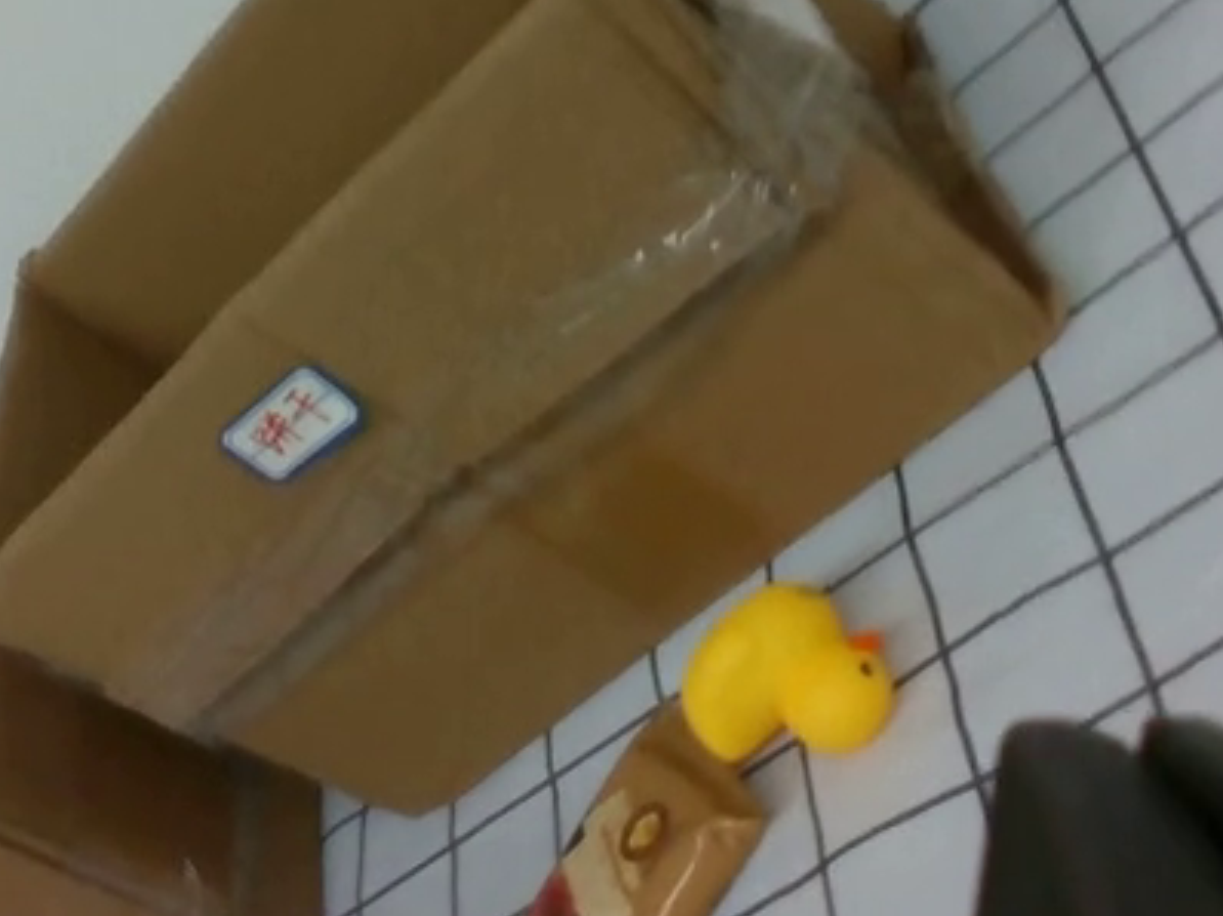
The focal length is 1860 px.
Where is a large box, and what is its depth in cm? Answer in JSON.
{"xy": [526, 272], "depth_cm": 48.0}
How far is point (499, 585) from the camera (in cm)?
55.4
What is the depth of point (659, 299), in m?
0.491
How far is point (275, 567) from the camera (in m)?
0.538
